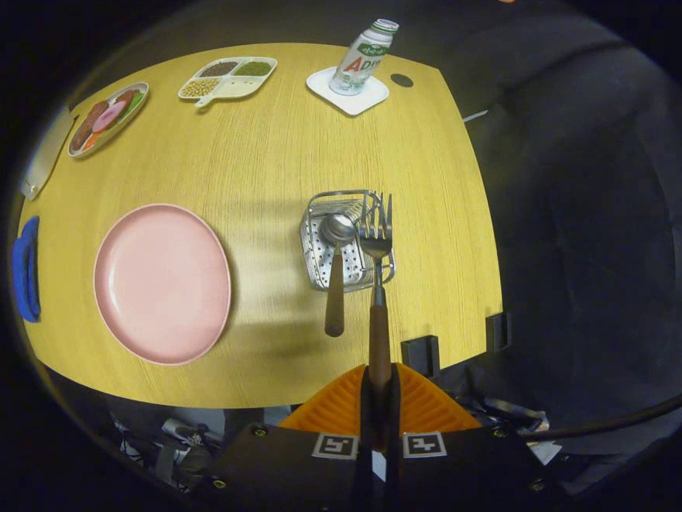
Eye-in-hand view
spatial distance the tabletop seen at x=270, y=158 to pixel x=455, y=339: 0.44 metres
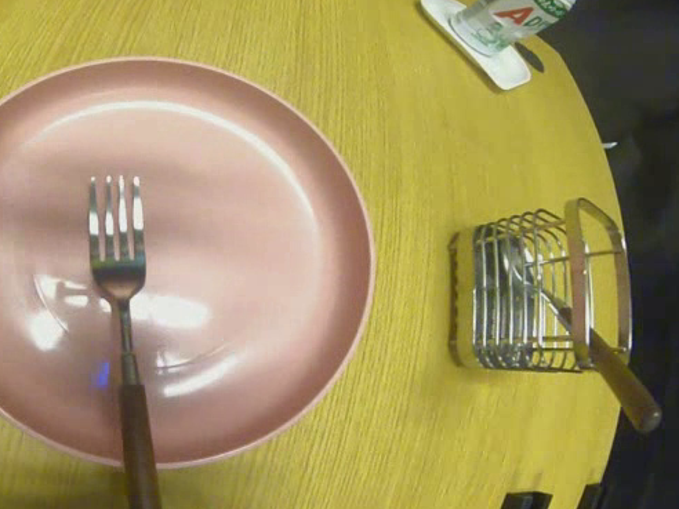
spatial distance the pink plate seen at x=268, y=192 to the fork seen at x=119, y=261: 0.09 metres
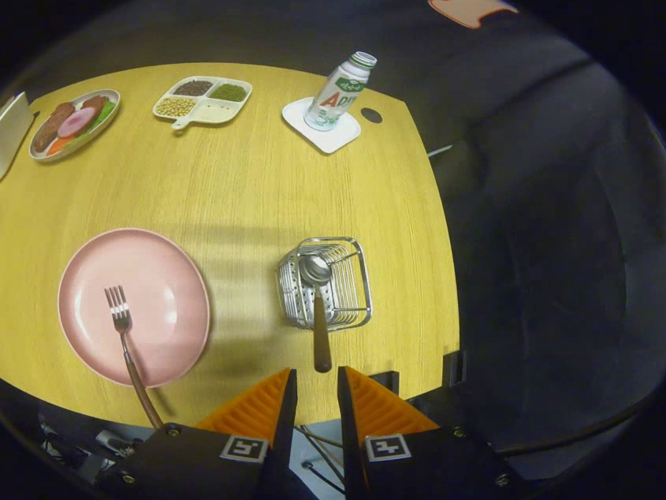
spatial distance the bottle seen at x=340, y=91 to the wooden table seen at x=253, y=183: 0.22 metres
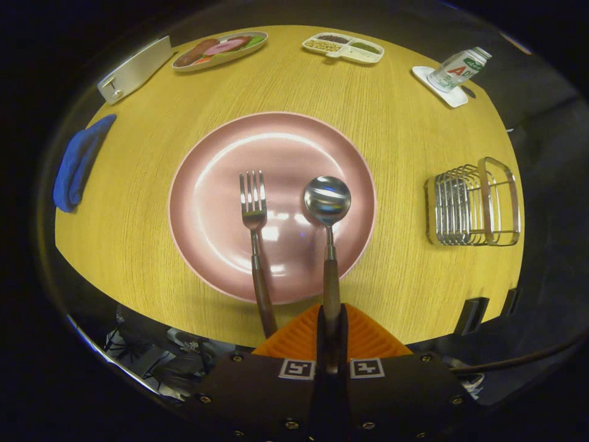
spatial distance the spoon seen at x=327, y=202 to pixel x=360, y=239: 0.05 metres
